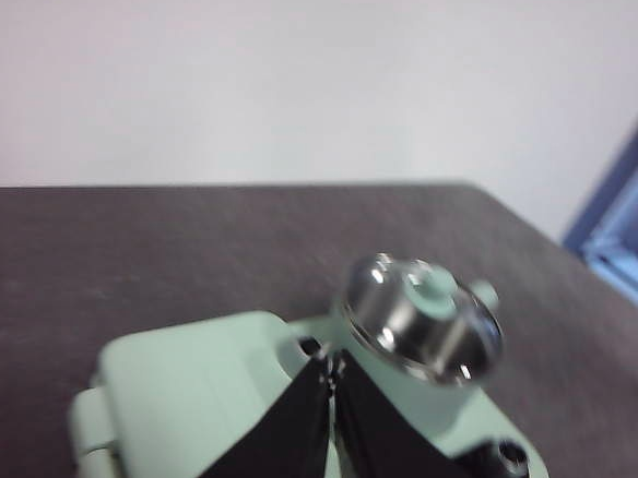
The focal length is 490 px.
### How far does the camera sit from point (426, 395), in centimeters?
40.1

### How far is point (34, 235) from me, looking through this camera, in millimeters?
607

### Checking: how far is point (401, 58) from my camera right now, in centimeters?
86.6

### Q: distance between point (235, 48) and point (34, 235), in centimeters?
35.6

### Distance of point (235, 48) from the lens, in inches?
27.6

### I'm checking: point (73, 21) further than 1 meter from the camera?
No.

